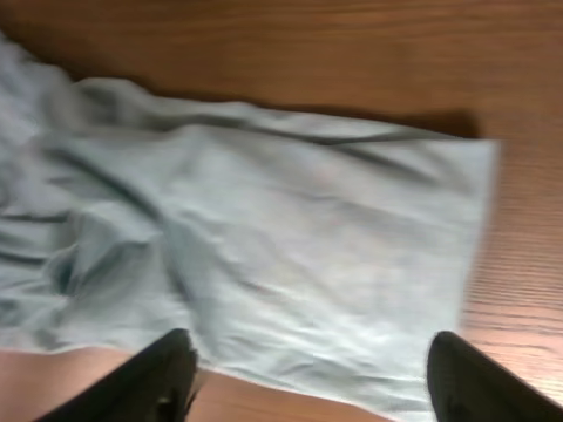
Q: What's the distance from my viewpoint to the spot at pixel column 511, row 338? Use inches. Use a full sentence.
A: The distance from the camera to the spot at pixel column 511, row 338 comes out to 8.2 in.
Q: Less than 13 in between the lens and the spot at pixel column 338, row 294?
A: Yes
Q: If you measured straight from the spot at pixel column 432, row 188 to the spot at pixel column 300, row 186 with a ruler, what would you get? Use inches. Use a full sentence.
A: The 3D distance between the spot at pixel column 432, row 188 and the spot at pixel column 300, row 186 comes to 2.9 in.
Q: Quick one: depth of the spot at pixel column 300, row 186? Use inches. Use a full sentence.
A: Along the camera's viewing axis, the spot at pixel column 300, row 186 is 8.9 in out.
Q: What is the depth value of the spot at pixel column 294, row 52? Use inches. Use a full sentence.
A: From the lens, the spot at pixel column 294, row 52 is about 8.3 in away.
